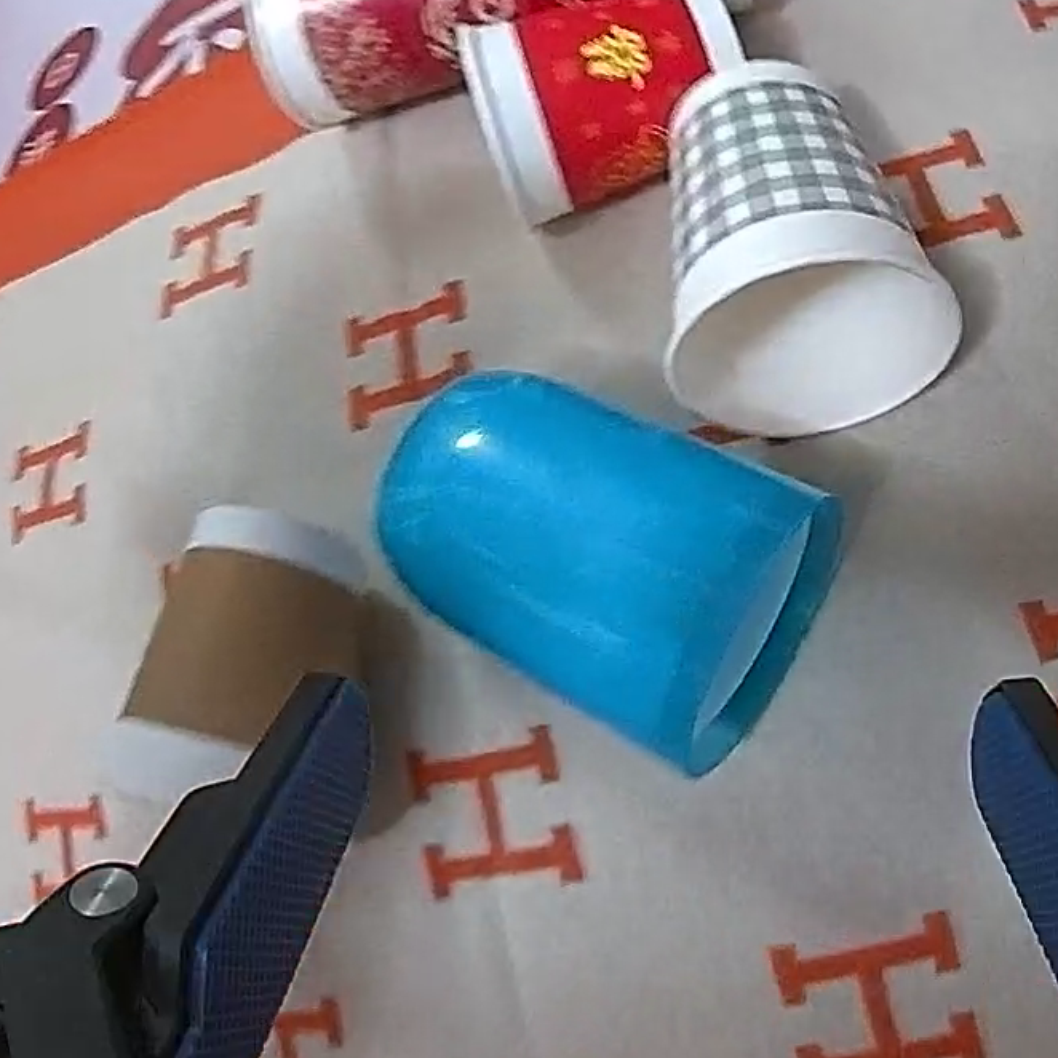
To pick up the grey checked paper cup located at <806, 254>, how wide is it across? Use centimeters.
6.1 cm
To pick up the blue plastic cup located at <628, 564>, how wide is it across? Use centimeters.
6.6 cm
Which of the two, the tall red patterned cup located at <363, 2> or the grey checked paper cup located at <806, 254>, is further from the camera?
the tall red patterned cup
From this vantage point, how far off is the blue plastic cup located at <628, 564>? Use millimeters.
212 mm
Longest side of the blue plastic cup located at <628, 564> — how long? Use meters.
0.117 m
